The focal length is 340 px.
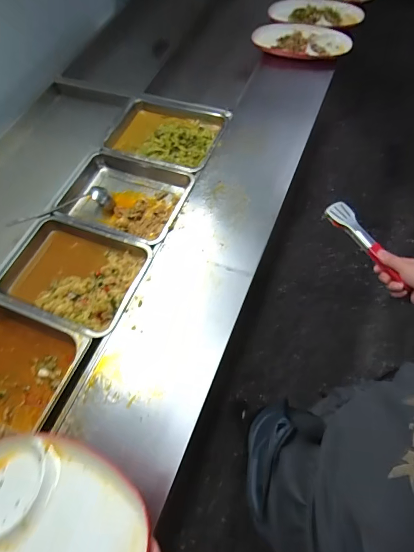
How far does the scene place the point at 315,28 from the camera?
111.9 centimetres

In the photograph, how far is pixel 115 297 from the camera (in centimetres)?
80.9

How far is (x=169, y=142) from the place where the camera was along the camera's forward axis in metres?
1.012

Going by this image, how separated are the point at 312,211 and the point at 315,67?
73.0cm

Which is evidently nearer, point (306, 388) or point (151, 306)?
point (151, 306)

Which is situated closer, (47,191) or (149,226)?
(149,226)

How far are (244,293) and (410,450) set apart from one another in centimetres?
54.1

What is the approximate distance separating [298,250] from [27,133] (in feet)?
3.940

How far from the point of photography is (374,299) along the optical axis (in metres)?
1.475

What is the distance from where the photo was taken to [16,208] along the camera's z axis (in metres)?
1.175

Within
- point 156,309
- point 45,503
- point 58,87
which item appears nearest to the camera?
point 45,503

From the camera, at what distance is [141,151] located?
40.69 inches

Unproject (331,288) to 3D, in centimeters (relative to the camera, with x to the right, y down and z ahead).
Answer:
(55.2, 5.6, 151.7)

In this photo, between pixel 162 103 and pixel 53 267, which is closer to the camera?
pixel 53 267

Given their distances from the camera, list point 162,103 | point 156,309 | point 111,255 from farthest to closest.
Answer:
point 162,103, point 111,255, point 156,309

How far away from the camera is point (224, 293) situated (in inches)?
31.14

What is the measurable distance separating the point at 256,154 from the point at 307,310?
760 mm

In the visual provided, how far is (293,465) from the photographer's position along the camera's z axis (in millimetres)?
470

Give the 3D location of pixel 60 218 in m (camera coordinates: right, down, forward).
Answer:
(-0.391, -0.154, 0.914)

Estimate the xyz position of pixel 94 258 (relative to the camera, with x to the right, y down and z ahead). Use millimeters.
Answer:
(-302, -47, 921)

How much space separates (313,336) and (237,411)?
45.5cm

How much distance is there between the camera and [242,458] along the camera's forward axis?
1274mm

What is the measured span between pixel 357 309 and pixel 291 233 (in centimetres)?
47.3
